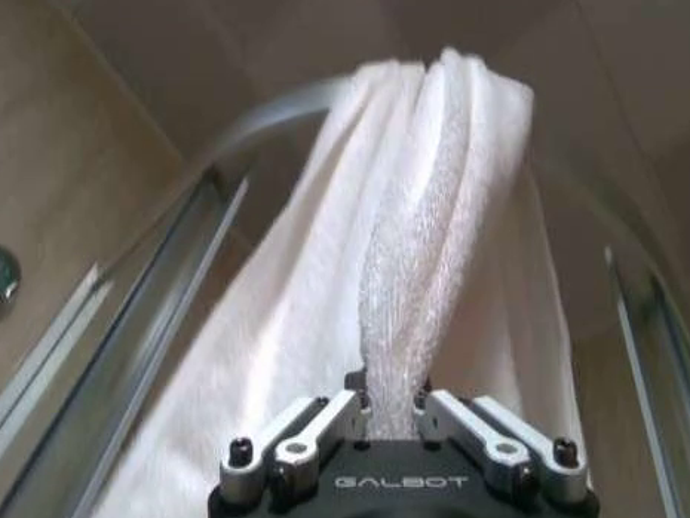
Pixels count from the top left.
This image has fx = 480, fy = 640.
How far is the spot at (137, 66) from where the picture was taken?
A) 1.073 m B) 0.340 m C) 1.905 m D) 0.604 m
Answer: A
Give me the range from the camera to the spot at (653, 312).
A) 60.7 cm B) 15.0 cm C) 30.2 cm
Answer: A
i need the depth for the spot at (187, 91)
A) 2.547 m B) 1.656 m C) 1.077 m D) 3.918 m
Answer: C
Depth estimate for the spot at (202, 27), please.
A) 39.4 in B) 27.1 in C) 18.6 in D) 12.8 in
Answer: A
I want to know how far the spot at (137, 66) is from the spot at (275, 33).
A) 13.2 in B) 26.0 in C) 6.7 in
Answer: A
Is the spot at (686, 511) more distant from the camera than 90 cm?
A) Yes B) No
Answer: B
